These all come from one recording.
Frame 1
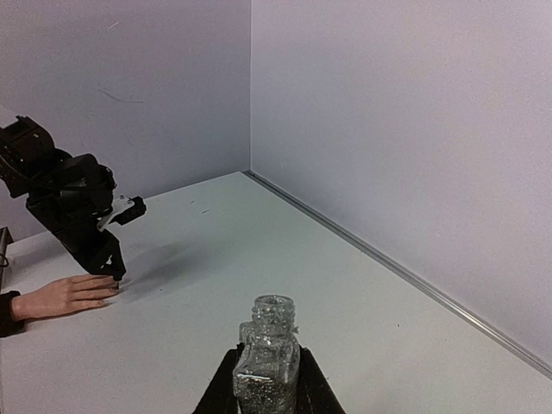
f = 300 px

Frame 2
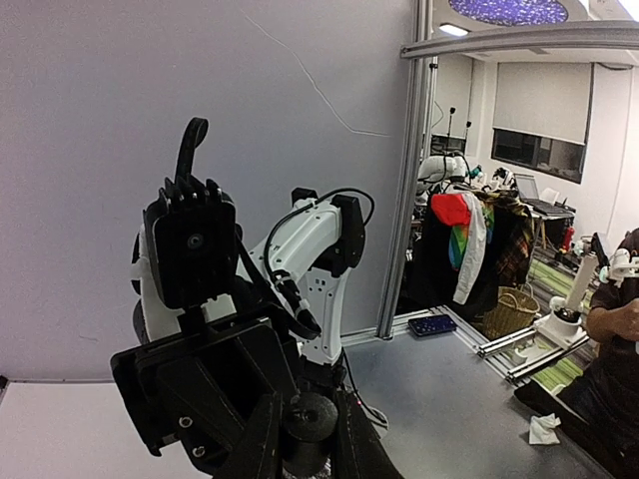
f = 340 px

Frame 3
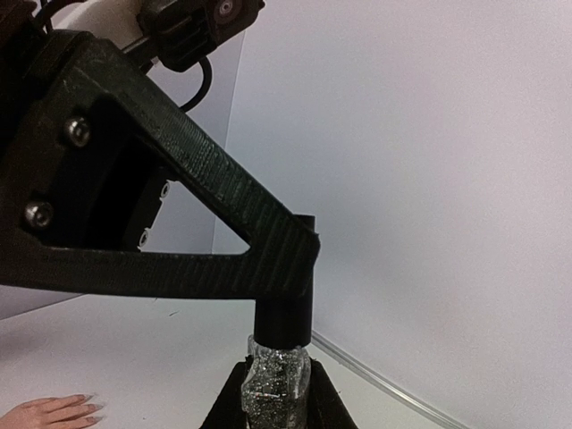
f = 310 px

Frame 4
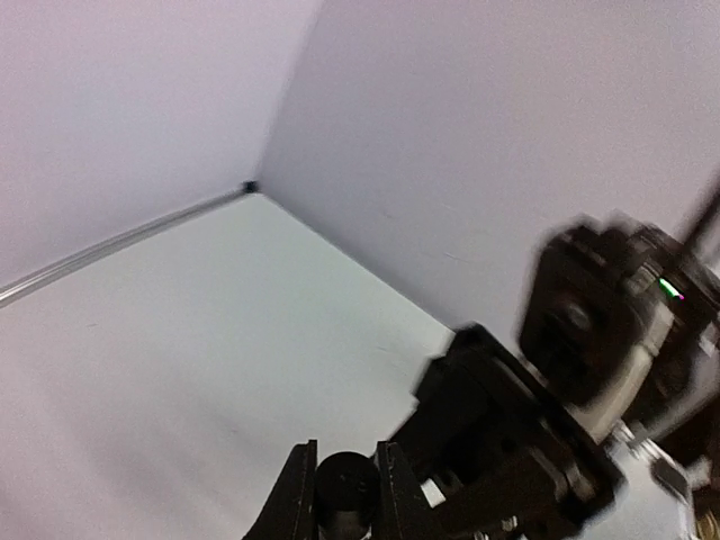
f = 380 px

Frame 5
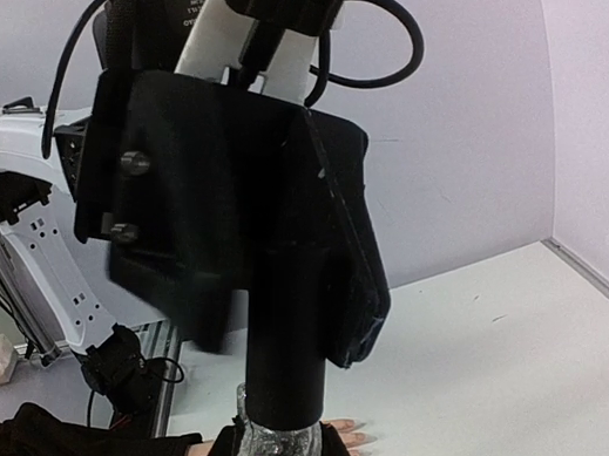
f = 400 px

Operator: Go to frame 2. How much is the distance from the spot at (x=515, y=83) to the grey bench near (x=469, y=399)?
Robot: 5.687 metres
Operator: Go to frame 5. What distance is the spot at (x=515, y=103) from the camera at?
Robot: 0.608 metres
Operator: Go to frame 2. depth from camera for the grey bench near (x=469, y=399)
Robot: 0.673 metres
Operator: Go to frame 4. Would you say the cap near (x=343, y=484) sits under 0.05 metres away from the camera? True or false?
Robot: false
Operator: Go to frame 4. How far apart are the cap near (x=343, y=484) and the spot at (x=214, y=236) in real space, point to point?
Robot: 0.635 metres
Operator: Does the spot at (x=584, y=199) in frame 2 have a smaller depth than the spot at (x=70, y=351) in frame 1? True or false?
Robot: false
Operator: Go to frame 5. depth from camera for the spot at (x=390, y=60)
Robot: 0.558 metres
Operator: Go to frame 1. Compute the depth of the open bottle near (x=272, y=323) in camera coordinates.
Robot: 0.083 metres
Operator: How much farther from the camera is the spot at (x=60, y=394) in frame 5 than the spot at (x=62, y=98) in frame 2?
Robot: 0.113 metres
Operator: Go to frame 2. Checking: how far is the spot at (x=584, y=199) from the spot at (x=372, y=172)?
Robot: 4.664 metres
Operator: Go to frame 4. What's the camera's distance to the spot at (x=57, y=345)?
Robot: 0.372 metres
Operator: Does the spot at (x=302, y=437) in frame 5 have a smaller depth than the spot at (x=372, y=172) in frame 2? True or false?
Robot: true
